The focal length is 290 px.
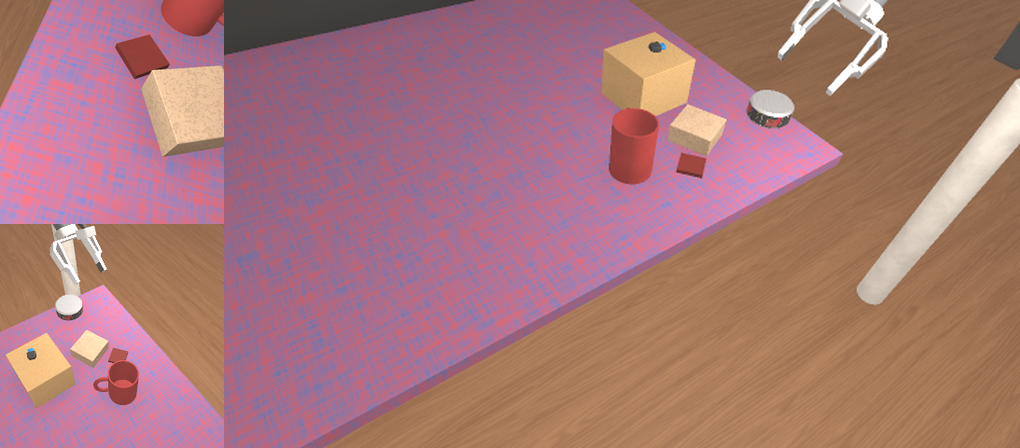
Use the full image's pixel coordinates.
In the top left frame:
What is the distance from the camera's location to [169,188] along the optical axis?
0.261 metres

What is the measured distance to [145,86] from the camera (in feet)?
0.959

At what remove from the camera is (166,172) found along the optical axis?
26.7cm

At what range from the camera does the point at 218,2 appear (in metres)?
0.309

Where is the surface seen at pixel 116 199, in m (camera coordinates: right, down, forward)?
(0.004, 0.073, 0.246)

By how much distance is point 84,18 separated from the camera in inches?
13.03

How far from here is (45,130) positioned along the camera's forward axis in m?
0.259

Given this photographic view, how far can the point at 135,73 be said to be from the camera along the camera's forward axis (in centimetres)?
30.1

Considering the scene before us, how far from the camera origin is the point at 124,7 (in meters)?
0.354

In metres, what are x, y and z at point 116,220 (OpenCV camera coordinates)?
(0.004, 0.088, 0.238)

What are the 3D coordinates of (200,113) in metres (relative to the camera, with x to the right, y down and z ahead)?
(0.081, 0.001, 0.261)

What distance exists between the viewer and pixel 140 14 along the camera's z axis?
1.164ft
